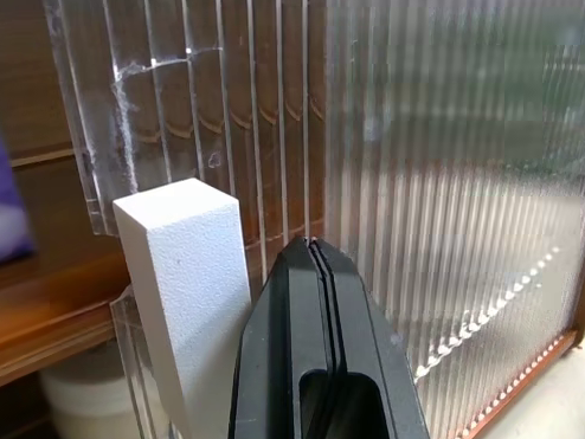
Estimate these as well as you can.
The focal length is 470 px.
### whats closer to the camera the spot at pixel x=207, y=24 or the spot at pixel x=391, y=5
spot at pixel x=207, y=24

